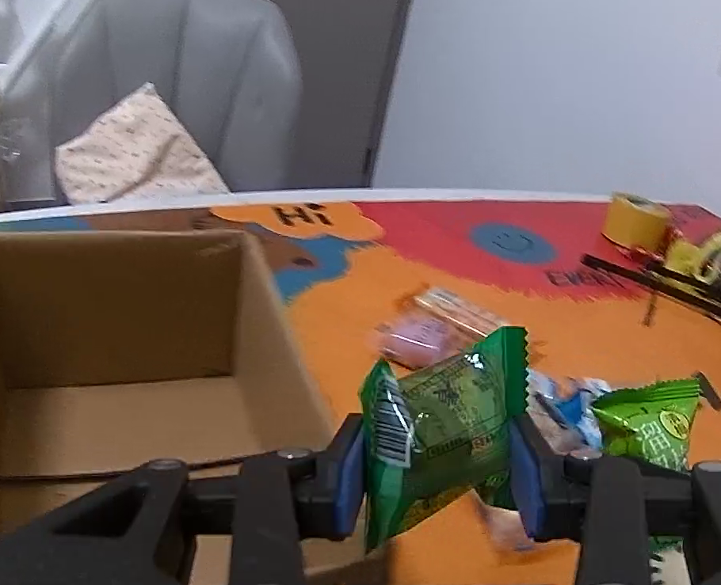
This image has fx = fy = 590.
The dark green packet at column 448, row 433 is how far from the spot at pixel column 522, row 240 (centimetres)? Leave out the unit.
51.5
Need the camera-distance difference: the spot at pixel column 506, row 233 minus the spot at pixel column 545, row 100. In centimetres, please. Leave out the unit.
-73.5
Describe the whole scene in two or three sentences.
A gripper with dark arms and blue pads holds a green, clear-fronted packet above a brightly painted table. An open cardboard box stands on the left, while more small packets and a roll of yellow tape lie on the table. Behind the table are a grey chair with a patterned cloth on it and a pale wall.
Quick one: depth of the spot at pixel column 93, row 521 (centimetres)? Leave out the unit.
8.4
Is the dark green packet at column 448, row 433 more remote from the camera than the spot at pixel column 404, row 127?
No.
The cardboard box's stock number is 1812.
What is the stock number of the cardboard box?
It is 1812.
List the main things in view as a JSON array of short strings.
["gripper", "green packet held in the gripper", "cardboard box", "painted table", "bright green packet", "other small packets", "roll of yellow tape", "grey chair", "patterned cloth", "wall"]
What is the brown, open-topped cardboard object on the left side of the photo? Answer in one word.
Box
